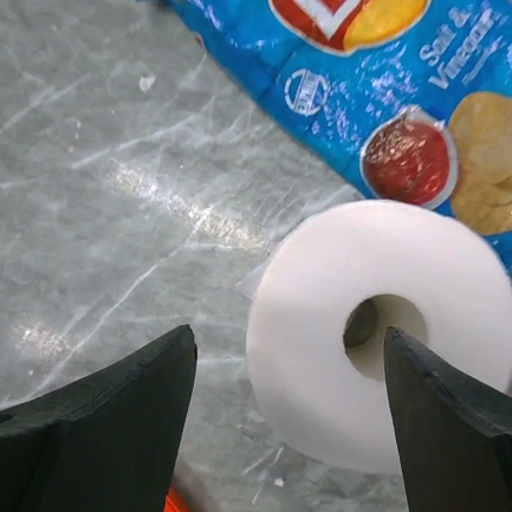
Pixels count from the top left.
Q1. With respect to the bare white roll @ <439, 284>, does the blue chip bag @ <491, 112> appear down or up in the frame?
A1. Up

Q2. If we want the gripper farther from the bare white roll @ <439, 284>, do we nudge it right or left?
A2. Left

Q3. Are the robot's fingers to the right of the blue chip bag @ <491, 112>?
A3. No

